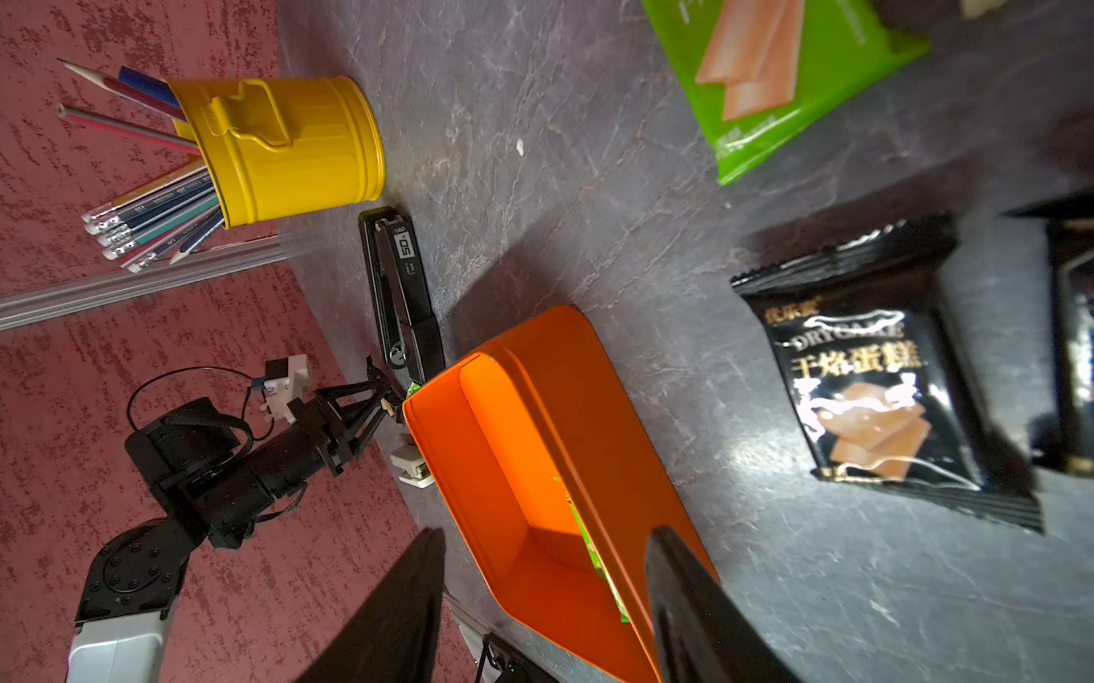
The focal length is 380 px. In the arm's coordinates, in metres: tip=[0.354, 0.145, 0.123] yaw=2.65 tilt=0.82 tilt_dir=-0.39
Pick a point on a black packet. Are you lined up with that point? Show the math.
Black packet: pixel (849, 309)
Going straight down, the gripper lands at: (737, 365)
Offset right in the image ≈ 0.029 m
Offset up in the image ≈ 0.042 m
Image right, in the arm's axes = (cos(yaw), sin(yaw)) = (cos(2.65), sin(2.65)) = (-0.882, 0.472)
Image up, in the arm's axes = (-sin(yaw), cos(yaw)) = (-0.472, -0.882)
Move = offset right * image right + offset up * image up = 0.029 * (-0.882, 0.472) + 0.042 * (-0.472, -0.882) = (-0.045, -0.023) m
New position = tip + move = (0.354, 0.145) + (-0.045, -0.023) = (0.309, 0.122) m
Distance to move = sqrt((-0.045)^2 + (-0.023)^2) = 0.051 m
Lined up (within 0.02 m)? 0.051 >= 0.02, so no
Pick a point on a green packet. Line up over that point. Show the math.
Green packet: pixel (852, 50)
Going straight down, the gripper lands at: (737, 365)
Offset right in the image ≈ 0.009 m
Offset up in the image ≈ 0.100 m
Image right, in the arm's axes = (cos(yaw), sin(yaw)) = (cos(2.65), sin(2.65)) = (-0.882, 0.472)
Image up, in the arm's axes = (-sin(yaw), cos(yaw)) = (-0.472, -0.882)
Move = offset right * image right + offset up * image up = 0.009 * (-0.882, 0.472) + 0.100 * (-0.472, -0.882) = (-0.055, -0.084) m
New position = tip + move = (0.354, 0.145) + (-0.055, -0.084) = (0.299, 0.061) m
Distance to move = sqrt((-0.055)^2 + (-0.084)^2) = 0.100 m
Lined up before the move (within 0.02 m)? 0.100 >= 0.02, so no
